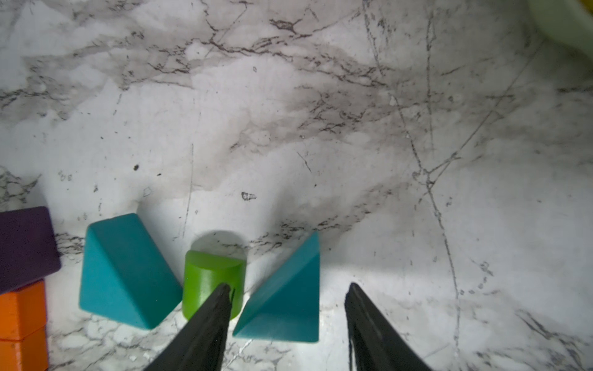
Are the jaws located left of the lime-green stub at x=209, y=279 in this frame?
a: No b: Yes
a
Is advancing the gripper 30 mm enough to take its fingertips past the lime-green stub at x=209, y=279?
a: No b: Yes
b
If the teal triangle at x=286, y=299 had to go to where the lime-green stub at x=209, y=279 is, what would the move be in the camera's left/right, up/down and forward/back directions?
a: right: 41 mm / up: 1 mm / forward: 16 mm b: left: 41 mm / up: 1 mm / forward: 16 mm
b
